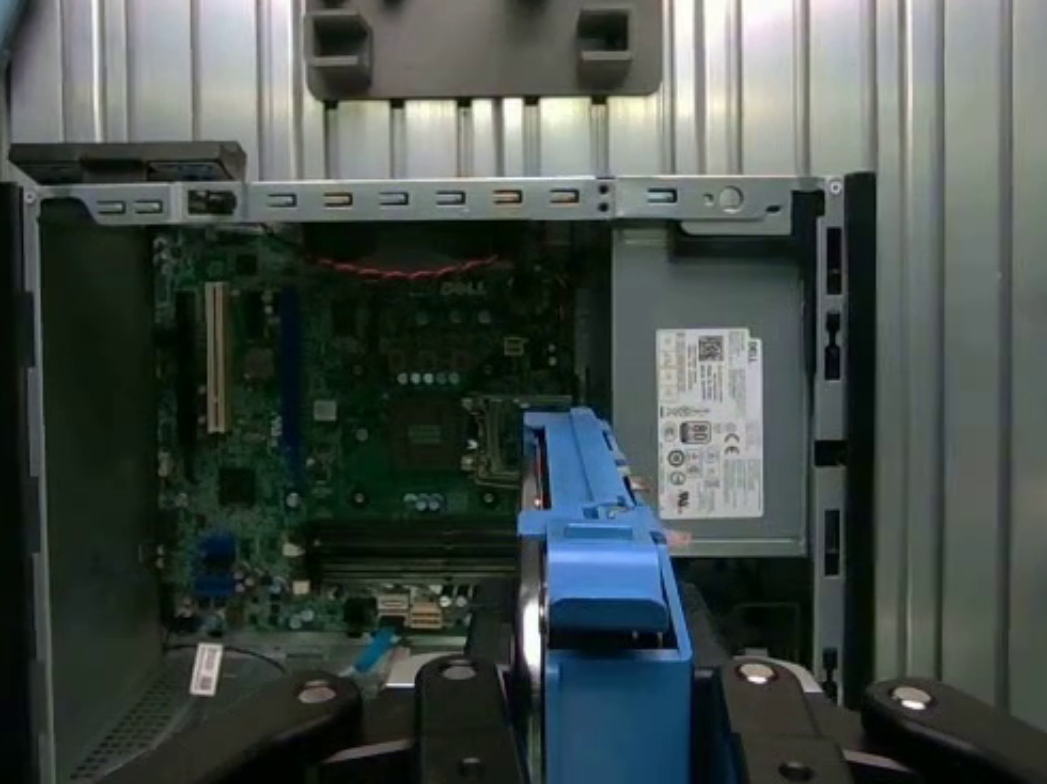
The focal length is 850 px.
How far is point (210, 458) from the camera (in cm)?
49.1
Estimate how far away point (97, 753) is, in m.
0.40
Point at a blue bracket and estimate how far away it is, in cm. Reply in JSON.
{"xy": [616, 663], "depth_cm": 11.5}
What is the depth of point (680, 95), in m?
0.50
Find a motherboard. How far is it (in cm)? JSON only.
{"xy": [347, 389], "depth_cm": 48.8}
